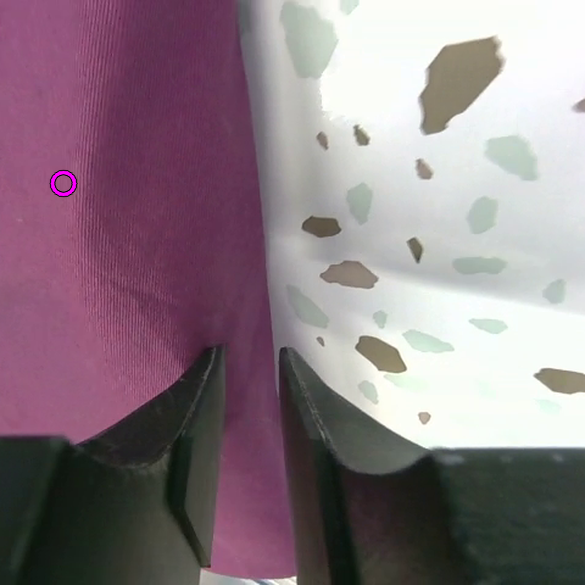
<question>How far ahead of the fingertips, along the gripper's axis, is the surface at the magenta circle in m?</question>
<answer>~0.021 m</answer>
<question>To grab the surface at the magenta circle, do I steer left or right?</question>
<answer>left</answer>
